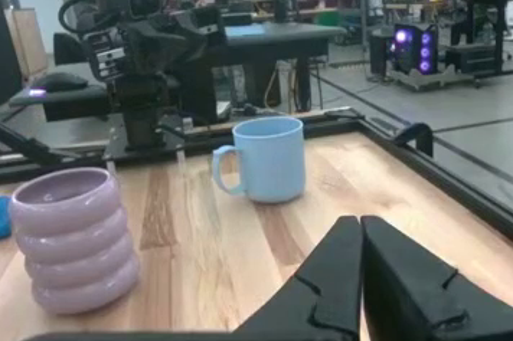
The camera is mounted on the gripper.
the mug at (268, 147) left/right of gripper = Left
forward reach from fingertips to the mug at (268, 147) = 16.3 inches
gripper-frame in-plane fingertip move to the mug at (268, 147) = Left 2.5 inches / down 5.2 inches
